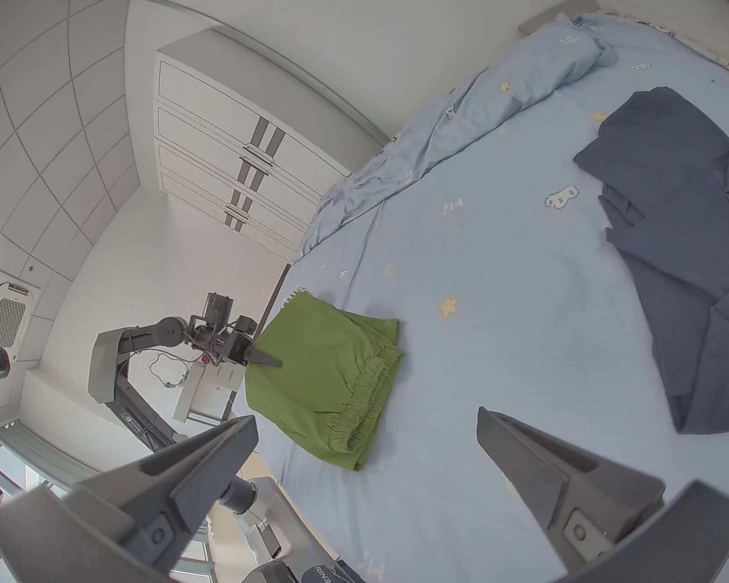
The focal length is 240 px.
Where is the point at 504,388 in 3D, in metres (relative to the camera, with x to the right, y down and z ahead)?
(0.156, 0.106, 0.229)

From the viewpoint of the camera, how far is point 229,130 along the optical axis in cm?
124.6

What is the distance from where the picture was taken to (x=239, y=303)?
3164 millimetres

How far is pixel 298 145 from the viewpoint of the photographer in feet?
4.224

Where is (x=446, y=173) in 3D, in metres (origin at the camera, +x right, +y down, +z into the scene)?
(0.209, -0.300, 0.556)

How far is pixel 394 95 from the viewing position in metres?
1.298

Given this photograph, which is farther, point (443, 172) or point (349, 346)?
point (443, 172)

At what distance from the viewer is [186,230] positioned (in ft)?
9.620

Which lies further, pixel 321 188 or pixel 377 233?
pixel 321 188

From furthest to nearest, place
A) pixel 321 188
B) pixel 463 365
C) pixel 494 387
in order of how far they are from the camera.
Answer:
pixel 321 188 → pixel 463 365 → pixel 494 387

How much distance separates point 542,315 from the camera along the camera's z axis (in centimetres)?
23.4

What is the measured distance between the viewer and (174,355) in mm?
2689

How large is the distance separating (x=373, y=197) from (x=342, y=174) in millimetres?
726

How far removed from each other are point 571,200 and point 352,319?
0.391 metres

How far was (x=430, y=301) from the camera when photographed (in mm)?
392

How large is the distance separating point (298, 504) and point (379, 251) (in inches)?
24.44

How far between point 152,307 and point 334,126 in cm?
320.1

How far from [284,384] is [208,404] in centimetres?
344.3

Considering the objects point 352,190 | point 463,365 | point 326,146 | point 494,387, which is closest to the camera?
point 494,387

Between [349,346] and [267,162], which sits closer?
[349,346]

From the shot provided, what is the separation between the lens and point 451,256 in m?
0.405

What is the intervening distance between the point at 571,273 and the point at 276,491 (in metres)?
0.691

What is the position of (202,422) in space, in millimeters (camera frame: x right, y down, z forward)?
(-2261, 1805, 2621)
